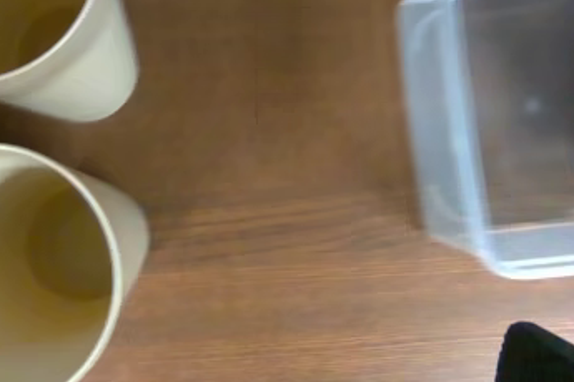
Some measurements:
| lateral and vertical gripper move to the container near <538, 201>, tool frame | 19.6 cm right, 10.9 cm down |
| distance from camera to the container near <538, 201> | 36.1 cm |
